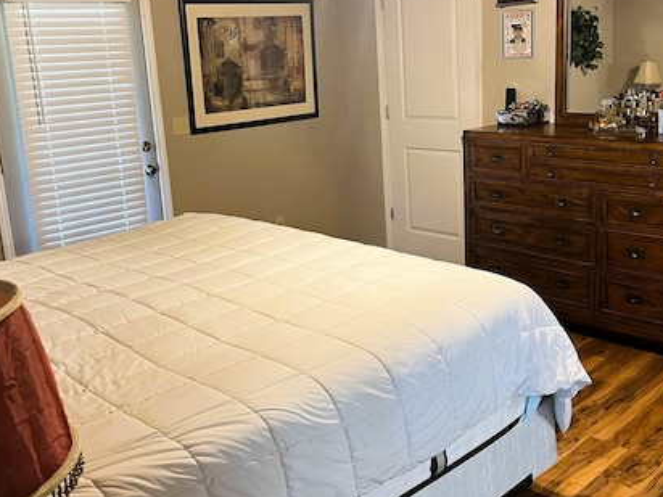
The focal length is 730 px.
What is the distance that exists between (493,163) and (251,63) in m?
1.81

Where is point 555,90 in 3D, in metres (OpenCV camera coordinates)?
(1.31, -0.92, 4.16)

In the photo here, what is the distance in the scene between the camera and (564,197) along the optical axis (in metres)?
3.73

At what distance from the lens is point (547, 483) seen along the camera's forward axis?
107 inches

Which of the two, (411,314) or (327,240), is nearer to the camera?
(411,314)

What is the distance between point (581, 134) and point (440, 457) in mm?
2331

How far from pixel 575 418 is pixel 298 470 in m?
1.86

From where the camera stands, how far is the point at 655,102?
12.1 ft

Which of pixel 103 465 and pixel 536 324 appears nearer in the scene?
pixel 103 465

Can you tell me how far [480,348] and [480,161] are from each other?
2193 mm

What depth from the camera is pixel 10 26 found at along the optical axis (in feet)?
12.2

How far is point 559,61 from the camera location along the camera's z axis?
411 cm

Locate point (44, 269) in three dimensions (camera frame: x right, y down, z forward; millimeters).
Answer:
(-1115, 79, 2872)

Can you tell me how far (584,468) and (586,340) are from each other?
49.4 inches

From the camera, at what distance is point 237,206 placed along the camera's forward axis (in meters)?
4.90

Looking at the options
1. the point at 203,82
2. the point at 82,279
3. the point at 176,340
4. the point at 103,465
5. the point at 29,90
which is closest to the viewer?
the point at 103,465

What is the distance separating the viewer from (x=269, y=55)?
4.89 m

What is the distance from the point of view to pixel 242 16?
15.5ft

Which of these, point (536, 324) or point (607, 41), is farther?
point (607, 41)

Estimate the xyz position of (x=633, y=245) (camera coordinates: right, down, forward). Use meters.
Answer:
(1.47, -0.02, 3.51)

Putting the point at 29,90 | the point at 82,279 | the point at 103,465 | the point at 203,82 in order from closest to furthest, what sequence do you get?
1. the point at 103,465
2. the point at 82,279
3. the point at 29,90
4. the point at 203,82

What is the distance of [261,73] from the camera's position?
4877 mm

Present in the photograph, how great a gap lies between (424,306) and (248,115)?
2997 millimetres
